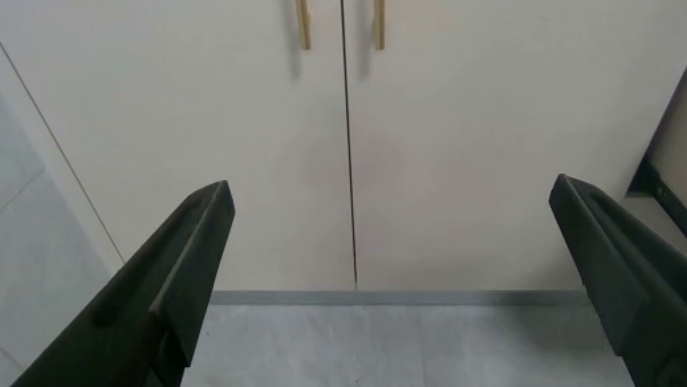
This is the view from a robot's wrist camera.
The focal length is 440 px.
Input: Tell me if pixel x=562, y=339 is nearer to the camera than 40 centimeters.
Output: no
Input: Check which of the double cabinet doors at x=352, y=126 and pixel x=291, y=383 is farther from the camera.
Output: pixel x=291, y=383
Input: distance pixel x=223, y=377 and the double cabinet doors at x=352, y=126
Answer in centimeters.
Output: 50.8 centimeters
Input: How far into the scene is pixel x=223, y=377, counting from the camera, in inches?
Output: 29.2 inches
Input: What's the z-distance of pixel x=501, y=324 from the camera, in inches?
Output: 30.9 inches
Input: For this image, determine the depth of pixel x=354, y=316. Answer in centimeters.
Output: 82.5 centimeters
